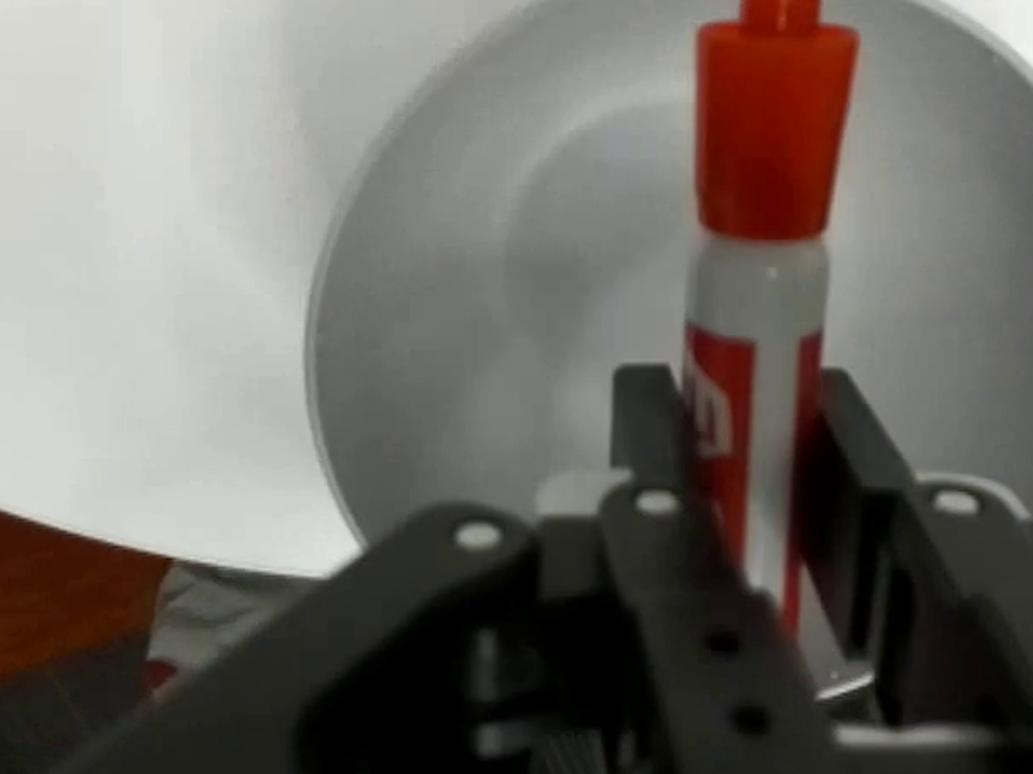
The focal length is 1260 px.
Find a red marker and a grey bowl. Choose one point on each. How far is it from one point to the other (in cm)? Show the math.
Red marker: at (776, 57), depth ≈ 14.3 cm
Grey bowl: at (518, 216), depth ≈ 31.2 cm
Offset across the image ≈ 2.8 cm
Depth offset = 31.2 - 14.3 = 16.9 cm
Straight-line distance = √(offset across the image² + depth offset²) = √(2.8² + 16.9²) = 17.1 cm
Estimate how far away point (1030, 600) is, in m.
0.104
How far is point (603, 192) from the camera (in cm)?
31.3
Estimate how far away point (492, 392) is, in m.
0.319
